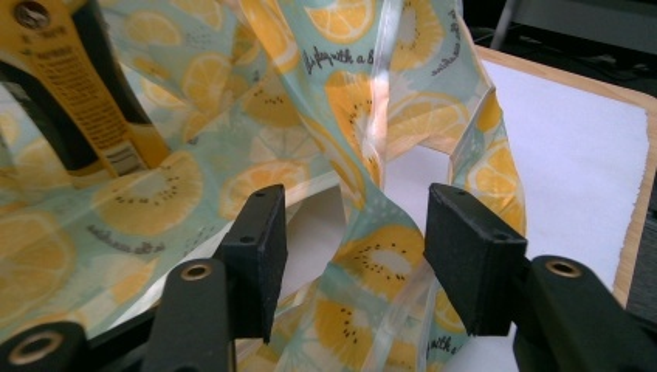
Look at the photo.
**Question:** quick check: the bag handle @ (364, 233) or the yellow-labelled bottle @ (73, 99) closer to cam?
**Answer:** The bag handle

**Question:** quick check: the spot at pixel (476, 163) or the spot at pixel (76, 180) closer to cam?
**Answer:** The spot at pixel (476, 163)

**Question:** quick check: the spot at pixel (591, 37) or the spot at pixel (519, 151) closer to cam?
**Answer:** The spot at pixel (519, 151)

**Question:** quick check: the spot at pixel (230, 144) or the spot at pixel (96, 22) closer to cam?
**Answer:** The spot at pixel (96, 22)

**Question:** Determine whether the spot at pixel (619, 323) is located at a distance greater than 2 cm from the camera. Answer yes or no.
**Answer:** Yes

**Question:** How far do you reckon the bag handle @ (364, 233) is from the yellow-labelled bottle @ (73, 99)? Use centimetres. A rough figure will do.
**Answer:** About 16 cm

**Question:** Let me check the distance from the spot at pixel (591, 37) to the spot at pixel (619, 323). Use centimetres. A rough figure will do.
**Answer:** About 170 cm

